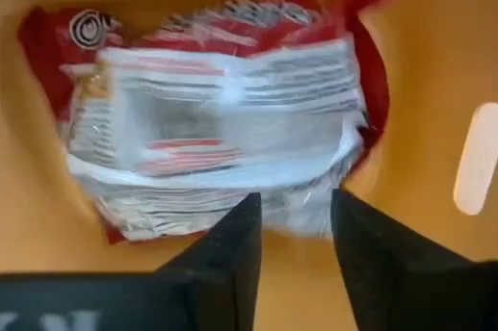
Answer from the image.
Right or left: which way to slide the gripper toward the orange bin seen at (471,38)?
a) right
b) left
a
What distance along the pointing axis separates the jaws from the orange bin? Use inches.
0.9 in.
